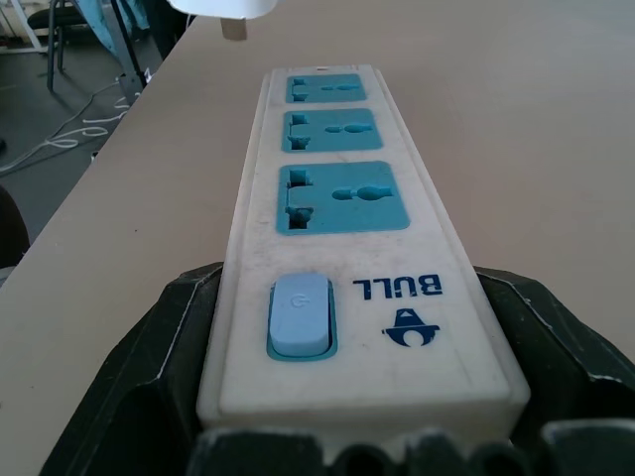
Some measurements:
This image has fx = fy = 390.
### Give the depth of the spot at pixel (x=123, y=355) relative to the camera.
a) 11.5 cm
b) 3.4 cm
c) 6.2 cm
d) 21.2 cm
c)

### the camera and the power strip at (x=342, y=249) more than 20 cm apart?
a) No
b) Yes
a)

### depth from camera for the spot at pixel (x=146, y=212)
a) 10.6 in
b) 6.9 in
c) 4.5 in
b)

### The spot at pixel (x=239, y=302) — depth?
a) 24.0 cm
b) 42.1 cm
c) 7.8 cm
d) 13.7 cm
c)

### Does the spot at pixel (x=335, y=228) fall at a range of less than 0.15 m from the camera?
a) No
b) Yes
b)

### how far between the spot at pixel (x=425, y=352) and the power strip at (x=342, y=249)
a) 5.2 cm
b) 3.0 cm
b)

